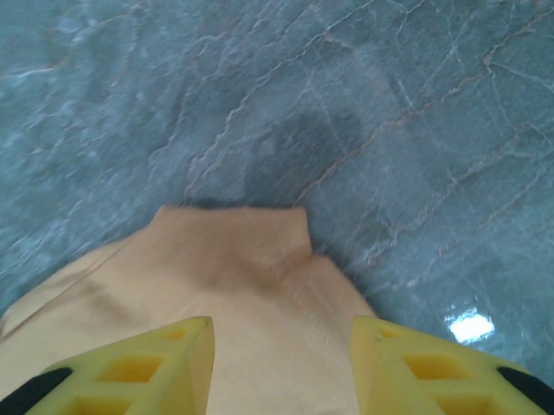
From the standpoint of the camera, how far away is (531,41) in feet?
0.330

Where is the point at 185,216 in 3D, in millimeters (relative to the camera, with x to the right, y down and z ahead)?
(-33, 4, 116)

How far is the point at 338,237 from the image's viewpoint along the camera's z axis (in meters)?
0.117

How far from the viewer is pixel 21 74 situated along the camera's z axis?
0.385 ft

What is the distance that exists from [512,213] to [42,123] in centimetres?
16.4

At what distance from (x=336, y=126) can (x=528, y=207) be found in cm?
6.8

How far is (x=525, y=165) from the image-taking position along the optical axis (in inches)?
4.21

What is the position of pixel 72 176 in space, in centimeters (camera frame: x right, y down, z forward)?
(-7.6, -1.0, 12.2)

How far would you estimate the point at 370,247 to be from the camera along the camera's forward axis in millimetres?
116

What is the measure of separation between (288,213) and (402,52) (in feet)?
0.205

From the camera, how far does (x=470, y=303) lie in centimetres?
11.7

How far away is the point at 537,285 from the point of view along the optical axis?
0.113 m

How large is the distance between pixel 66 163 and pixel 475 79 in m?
0.141

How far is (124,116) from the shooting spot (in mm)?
116

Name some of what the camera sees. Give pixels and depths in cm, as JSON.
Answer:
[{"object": "orange fabric", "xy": [242, 277], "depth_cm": 11.9}]
